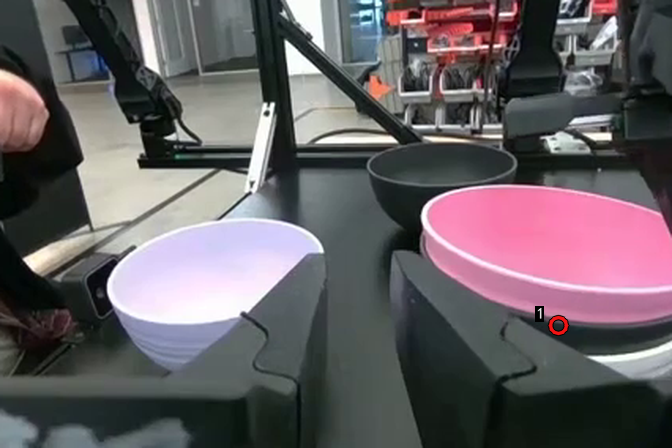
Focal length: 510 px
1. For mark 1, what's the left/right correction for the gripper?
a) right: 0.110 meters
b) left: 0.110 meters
a)
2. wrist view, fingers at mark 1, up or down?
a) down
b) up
a)
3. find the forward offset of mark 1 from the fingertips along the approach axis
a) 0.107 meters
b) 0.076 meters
a)
